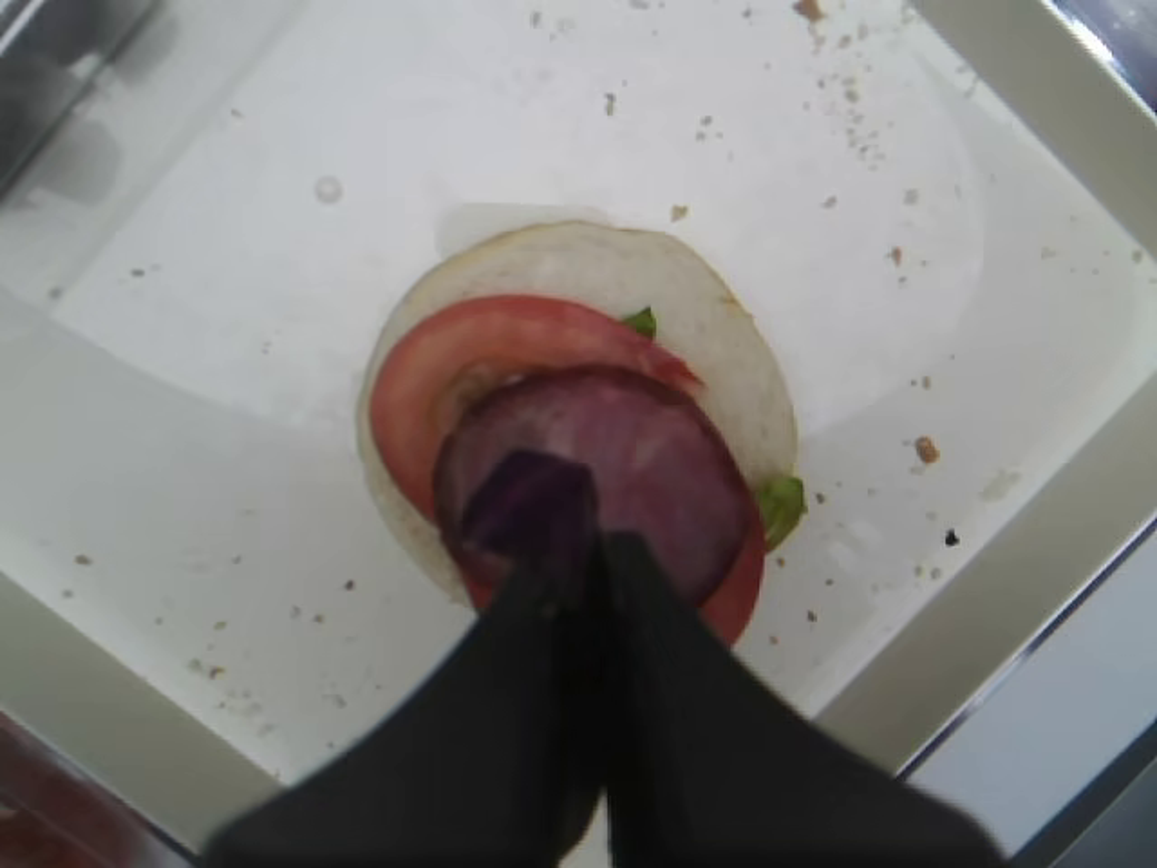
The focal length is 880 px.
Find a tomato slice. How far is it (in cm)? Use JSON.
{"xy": [489, 342], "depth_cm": 17.8}
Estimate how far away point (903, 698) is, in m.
0.209
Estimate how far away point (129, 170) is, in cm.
19.2
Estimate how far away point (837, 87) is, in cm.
19.7
